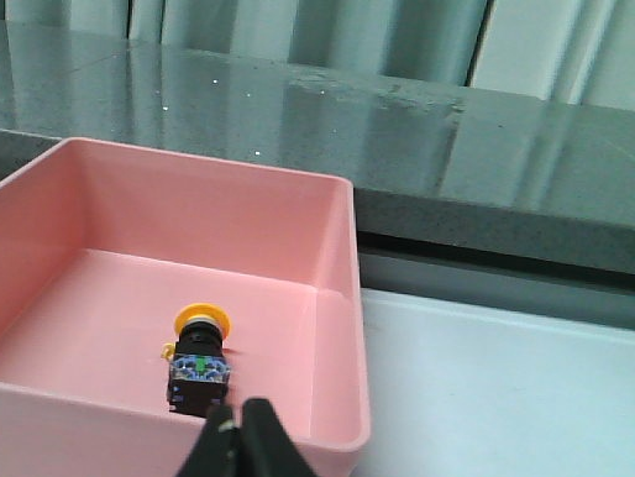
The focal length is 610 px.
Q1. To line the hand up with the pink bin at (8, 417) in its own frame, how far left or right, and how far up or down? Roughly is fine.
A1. To line the gripper up with the pink bin at (8, 417) in its own frame, it should move 91 millimeters left and 60 millimeters down.

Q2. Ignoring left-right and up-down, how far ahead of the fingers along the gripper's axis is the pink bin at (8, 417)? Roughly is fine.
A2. Counting only the direction the gripper points, the pink bin is ahead of the jaw tips by 104 millimeters.

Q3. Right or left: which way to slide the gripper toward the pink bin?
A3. The pink bin lies to the gripper's left.

